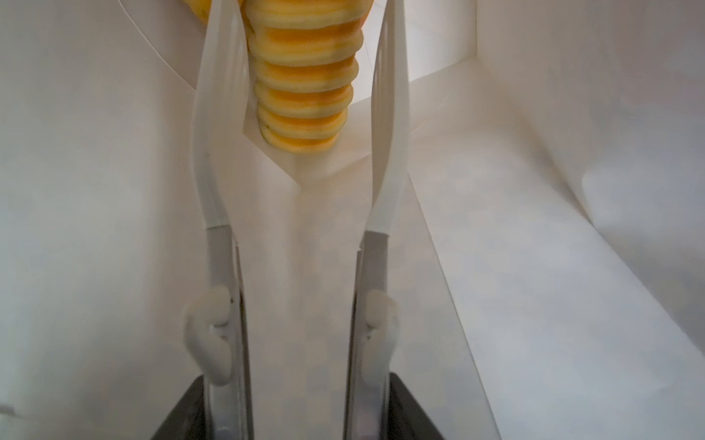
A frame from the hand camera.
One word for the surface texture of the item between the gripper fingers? Ridged
Is the spot @ (304, 56) at less than 30 centimeters from the camera? yes
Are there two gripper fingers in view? Yes, two of them.
I want to know how far pixel (433, 62) is from the camera. Roughly is fine. about 25 centimeters
Is pixel (454, 68) nearer to the point the photo was taken from than pixel (334, 63)? no
Tell me if pixel (287, 14) is farther away than pixel (482, 28). no
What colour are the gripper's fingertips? The fingertips are white.
